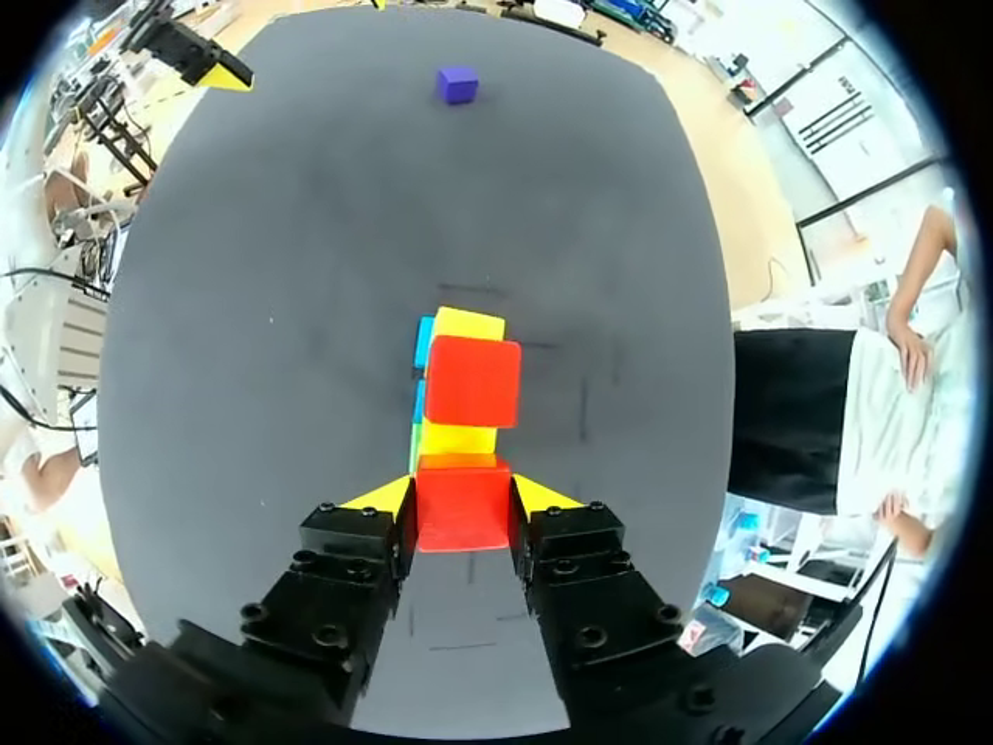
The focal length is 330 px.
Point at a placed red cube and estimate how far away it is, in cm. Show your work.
Location: (474, 382)
Edge pixels: (426, 378), (519, 385)
Span in the image = sqrt((519 - 426)**2 + (385 - 378)**2) = 93 px
True span ~ 3.2 cm
Depth = focal length * true span / span in the image = 330 * 3.2 / 93 = 11.4 cm
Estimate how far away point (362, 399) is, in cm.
21.4
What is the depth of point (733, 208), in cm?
140.5
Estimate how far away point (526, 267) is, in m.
0.25
